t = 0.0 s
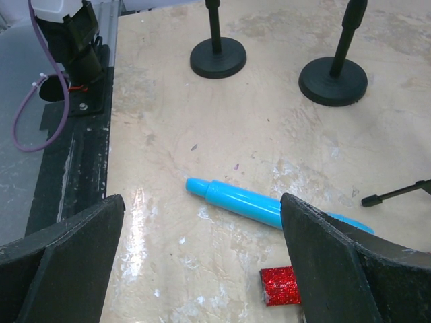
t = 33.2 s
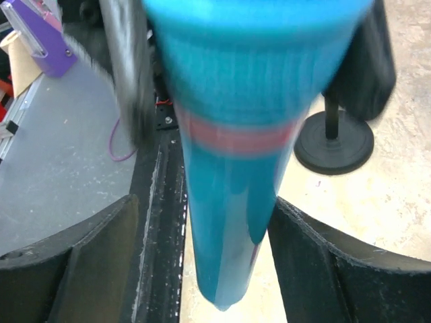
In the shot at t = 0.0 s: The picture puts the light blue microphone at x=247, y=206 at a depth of 14.5 inches.
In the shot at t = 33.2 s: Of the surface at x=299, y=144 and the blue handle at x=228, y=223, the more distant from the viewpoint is the surface at x=299, y=144.
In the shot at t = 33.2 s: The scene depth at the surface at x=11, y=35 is 31.8 inches.
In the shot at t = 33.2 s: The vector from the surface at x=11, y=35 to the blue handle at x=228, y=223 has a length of 39.1 inches.
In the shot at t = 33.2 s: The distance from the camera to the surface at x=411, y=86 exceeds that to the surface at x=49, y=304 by 15.3 inches.
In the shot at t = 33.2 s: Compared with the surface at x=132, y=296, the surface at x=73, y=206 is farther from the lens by 5.1 inches.
